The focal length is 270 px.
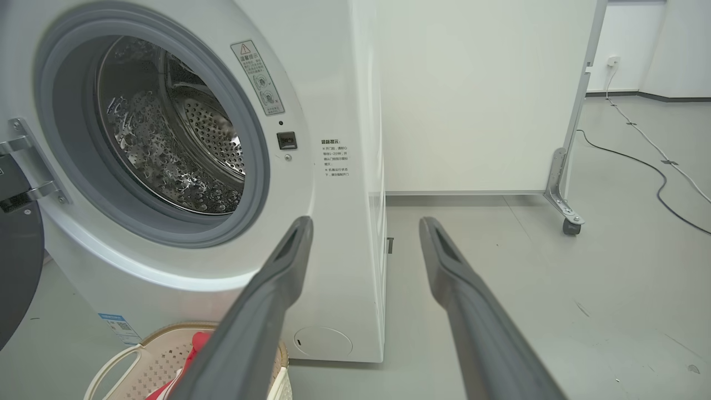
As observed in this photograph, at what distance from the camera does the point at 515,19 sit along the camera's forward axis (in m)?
0.629

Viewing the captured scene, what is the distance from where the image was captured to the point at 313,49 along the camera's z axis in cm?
23.9

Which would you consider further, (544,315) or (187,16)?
(544,315)

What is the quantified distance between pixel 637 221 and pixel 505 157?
1.478ft

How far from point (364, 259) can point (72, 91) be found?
1.406ft

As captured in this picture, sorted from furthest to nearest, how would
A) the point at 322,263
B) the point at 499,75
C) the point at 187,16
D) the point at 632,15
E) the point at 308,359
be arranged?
1. the point at 632,15
2. the point at 499,75
3. the point at 308,359
4. the point at 322,263
5. the point at 187,16

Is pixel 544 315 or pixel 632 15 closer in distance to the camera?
pixel 544 315

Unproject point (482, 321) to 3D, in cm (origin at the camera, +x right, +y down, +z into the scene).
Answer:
(3.0, 2.9, 6.3)

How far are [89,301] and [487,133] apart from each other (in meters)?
1.000

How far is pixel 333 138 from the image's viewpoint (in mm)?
277

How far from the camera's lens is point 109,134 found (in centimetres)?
41.0

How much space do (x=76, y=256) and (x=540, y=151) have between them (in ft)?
3.559

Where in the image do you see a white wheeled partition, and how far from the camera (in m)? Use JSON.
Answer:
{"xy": [472, 100], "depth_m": 0.747}

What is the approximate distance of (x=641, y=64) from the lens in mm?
2131

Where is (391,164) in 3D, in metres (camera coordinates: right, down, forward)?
(0.124, -0.111, 0.893)

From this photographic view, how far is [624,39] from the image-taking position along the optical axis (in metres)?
2.070

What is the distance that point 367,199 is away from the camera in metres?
0.311

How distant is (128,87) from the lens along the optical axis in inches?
18.92
